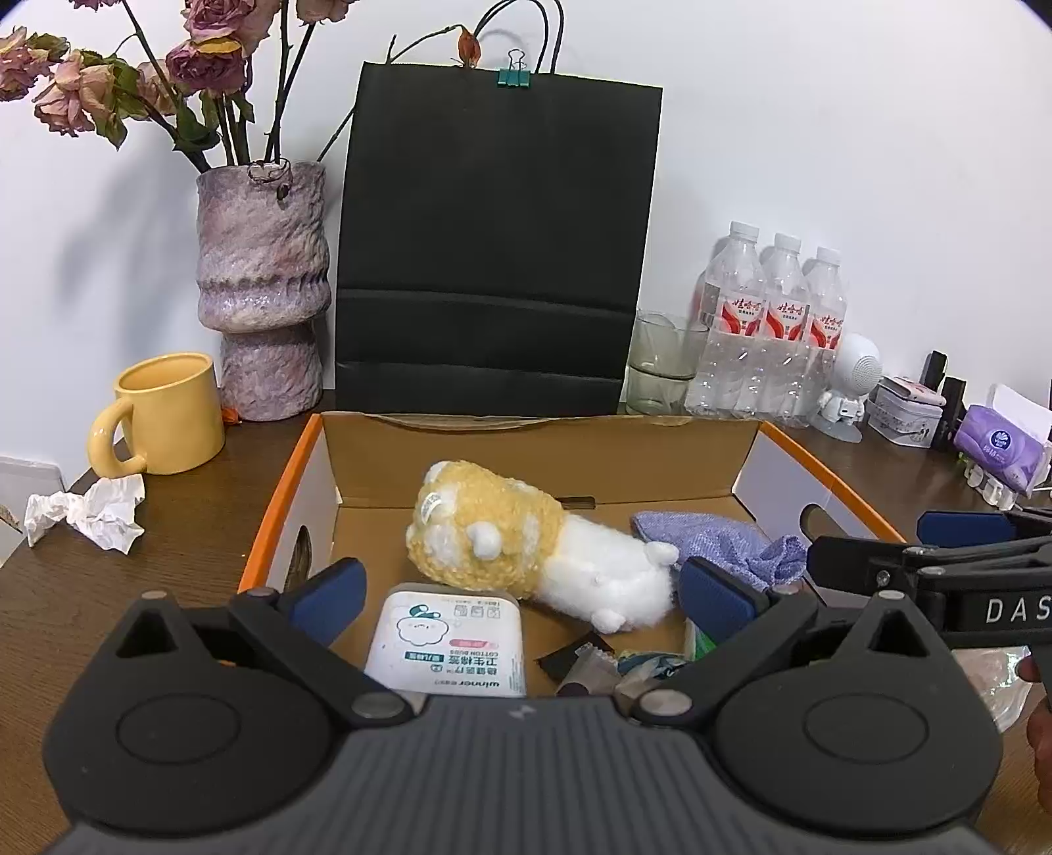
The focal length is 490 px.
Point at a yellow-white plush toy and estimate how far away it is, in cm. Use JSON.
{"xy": [480, 529], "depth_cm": 18.3}
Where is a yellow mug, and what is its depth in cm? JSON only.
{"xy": [166, 405], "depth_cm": 30.5}
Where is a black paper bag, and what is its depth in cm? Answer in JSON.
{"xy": [494, 223], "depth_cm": 36.7}
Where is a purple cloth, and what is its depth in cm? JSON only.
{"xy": [732, 544], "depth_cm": 24.9}
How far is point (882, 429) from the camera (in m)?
0.569
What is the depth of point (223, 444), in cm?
37.4
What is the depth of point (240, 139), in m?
0.297
